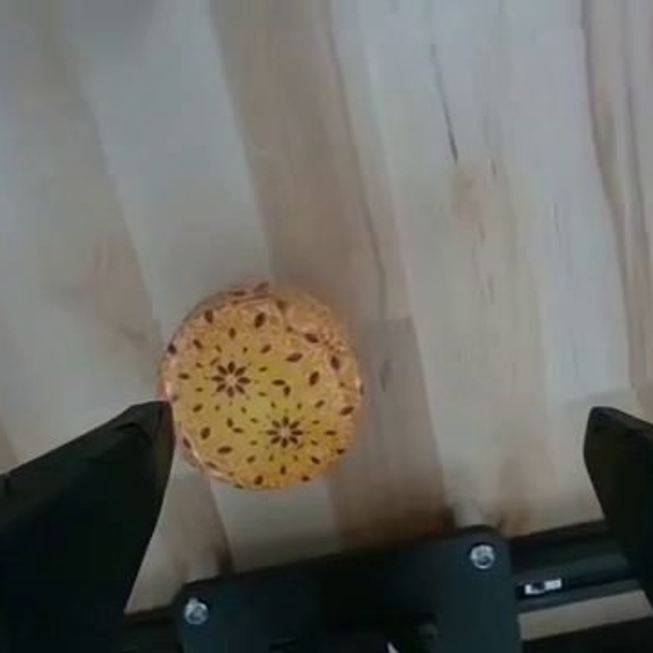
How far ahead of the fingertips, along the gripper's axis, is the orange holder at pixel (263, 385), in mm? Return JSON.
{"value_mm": 60}
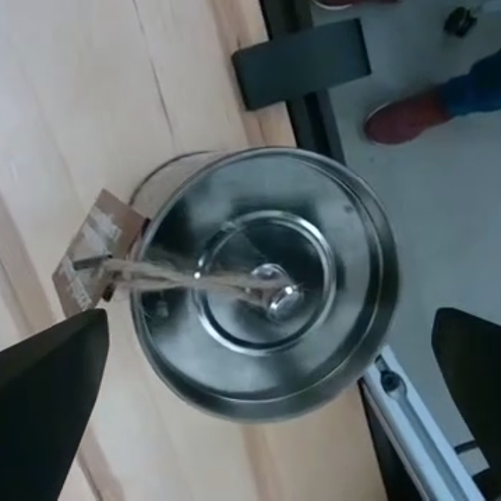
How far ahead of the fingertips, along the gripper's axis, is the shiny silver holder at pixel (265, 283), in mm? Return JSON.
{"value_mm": 16}
